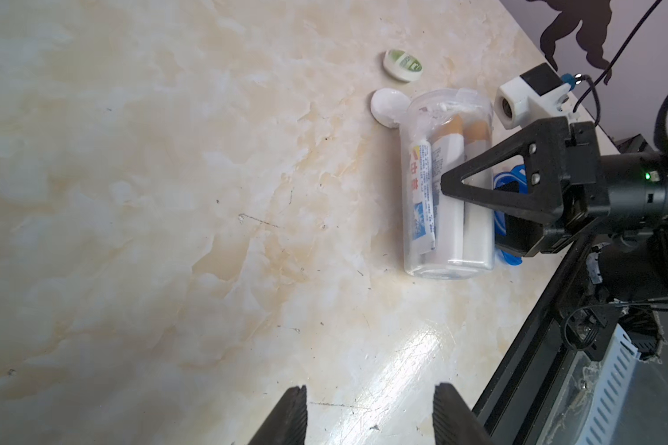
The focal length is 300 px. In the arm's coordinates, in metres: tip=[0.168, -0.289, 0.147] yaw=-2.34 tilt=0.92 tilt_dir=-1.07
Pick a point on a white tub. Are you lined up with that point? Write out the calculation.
White tub: pixel (388, 107)
Spot straight below the gripper: (299, 383)
Offset right in the picture ≈ 0.069 m
Offset up in the picture ≈ 0.246 m
Picture right, in the arm's axes = (cos(yaw), sin(yaw)) = (cos(-2.34), sin(-2.34)) = (-0.696, -0.718)
Picture up, in the arm's axes = (-sin(yaw), cos(yaw)) = (0.718, -0.696)
Move = offset right × picture right + offset up × picture up = 0.069 × (-0.696, -0.718) + 0.246 × (0.718, -0.696) = (0.129, -0.221) m
New position = tip + move = (0.168, -0.289) + (0.129, -0.221) = (0.297, -0.510) m
Length of the move = √(0.129² + (-0.221)²) = 0.256 m
Lined up (within 0.02 m)? 0.256 ≥ 0.02, so no
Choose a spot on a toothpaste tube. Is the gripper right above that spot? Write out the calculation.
Toothpaste tube: pixel (421, 187)
Spot straight below the gripper: (299, 383)
Offset right in the picture ≈ 0.076 m
Offset up in the picture ≈ 0.134 m
Picture right, in the arm's axes = (cos(yaw), sin(yaw)) = (cos(-2.34), sin(-2.34)) = (-0.696, -0.718)
Picture up, in the arm's axes = (-sin(yaw), cos(yaw)) = (0.718, -0.696)
Move = offset right × picture right + offset up × picture up = 0.076 × (-0.696, -0.718) + 0.134 × (0.718, -0.696) = (0.043, -0.148) m
New position = tip + move = (0.168, -0.289) + (0.043, -0.148) = (0.211, -0.437) m
Length of the move = √(0.043² + (-0.148)²) = 0.154 m
Lined up (within 0.02 m)? 0.154 ≥ 0.02, so no
